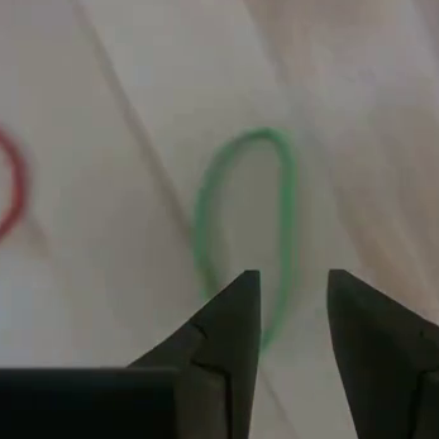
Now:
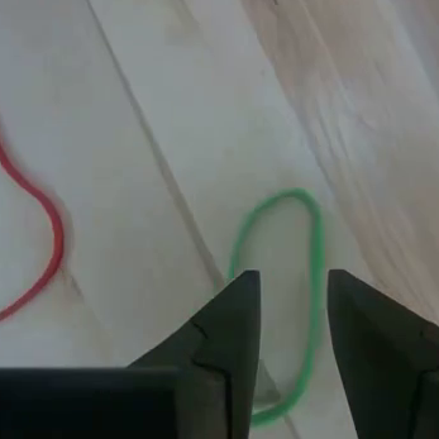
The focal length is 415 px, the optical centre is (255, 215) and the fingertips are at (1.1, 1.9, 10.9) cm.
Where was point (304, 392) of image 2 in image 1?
[278, 329]
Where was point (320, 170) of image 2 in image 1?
[295, 112]
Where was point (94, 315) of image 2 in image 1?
[58, 259]
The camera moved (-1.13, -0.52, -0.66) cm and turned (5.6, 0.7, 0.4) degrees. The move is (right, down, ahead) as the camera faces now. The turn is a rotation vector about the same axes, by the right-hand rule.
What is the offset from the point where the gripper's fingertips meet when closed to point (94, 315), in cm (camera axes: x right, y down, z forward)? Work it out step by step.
In image 1: (58, 259)
Lens distortion: small
Corrected for the turn = (58, 259) rotated by (-5.6, -0.7, -0.4) degrees = (49, 302)
Parallax in x = 49 - 94 = -45 px
Pixels from centre = 49 - 255 = -206 px
Depth = (focal length × move right - pixels from centre × move ahead) / parallax = (415 × (-1.13) - (-206) × (-0.66)) / (-45) = (-468.95 - 135.96) / (-45) = -604.91 / (-45) = 13.4 cm
Right of the camera = (x - centre x) × depth / focal length = (94 - 255) × 13.4 / 415 = -5.2 cm
Down from the camera = (y - centre y) × depth / focal length = (315 - 215) × 13.4 / 415 = 3.2 cm
From the fingertips = (right, down, depth) - fingertips = (-5.2, 3.2, 13.4) - (1.1, 1.9, 10.9) = (-6.3, 1.3, 2.5) cm
If I closed now, would that point be between the fingertips? no
